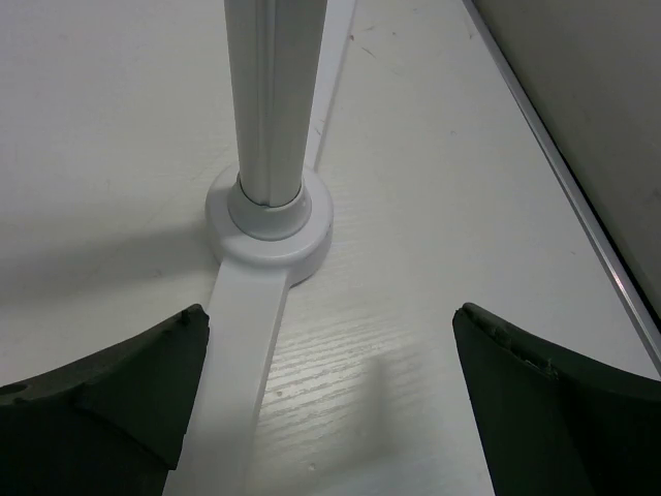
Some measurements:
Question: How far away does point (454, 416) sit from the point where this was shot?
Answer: About 18.9 cm

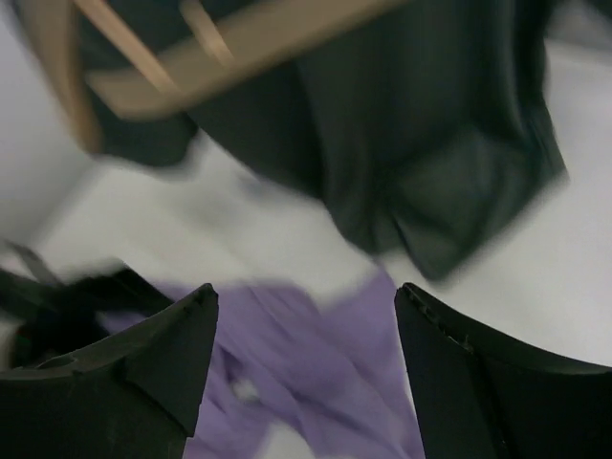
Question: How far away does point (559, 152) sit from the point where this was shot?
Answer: About 42.6 cm

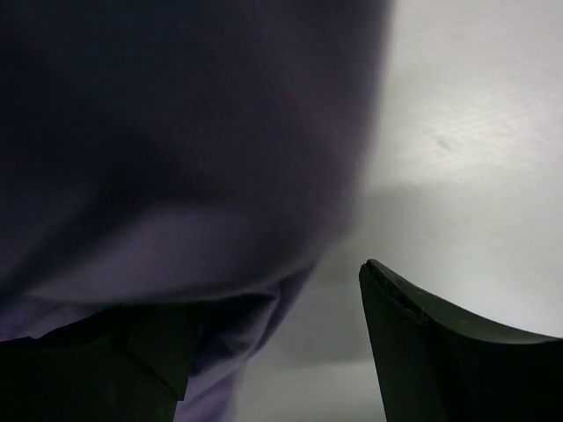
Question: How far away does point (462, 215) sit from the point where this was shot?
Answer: About 15.9 cm

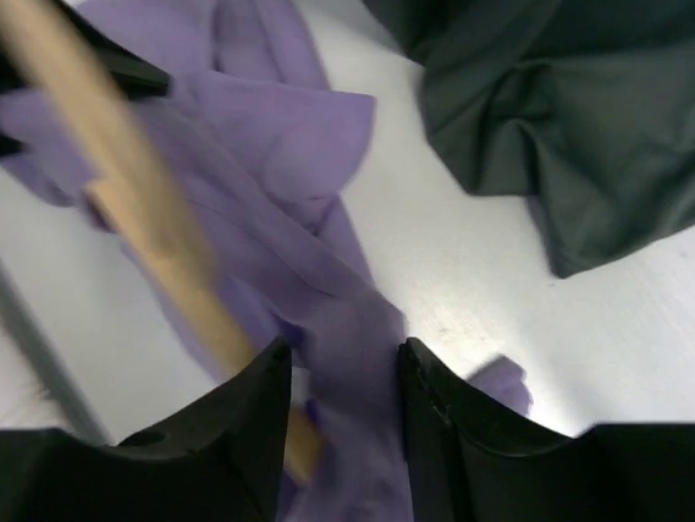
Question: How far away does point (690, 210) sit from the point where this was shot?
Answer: About 32.5 cm

